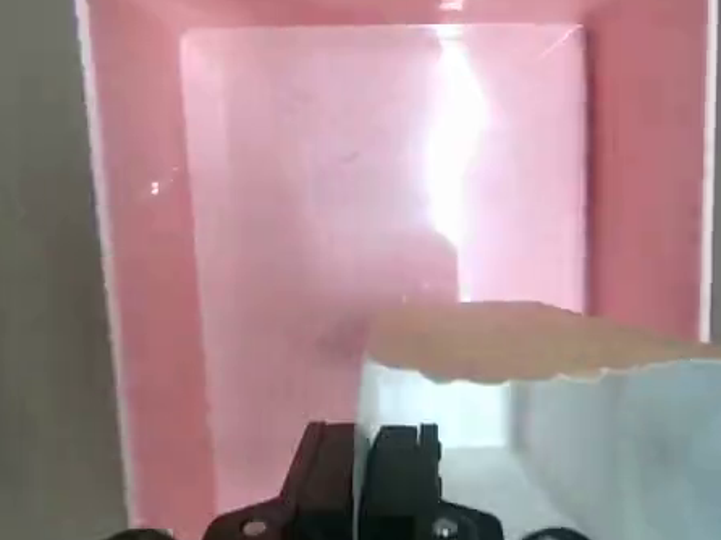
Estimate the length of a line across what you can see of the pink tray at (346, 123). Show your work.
Real span ≈ 23.7 cm
Opposite edges: (102, 235), (708, 235)
Apparent span = 708 - 102 = 606 px
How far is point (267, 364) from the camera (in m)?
0.341
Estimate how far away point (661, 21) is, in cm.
27.4
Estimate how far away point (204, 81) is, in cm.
32.0
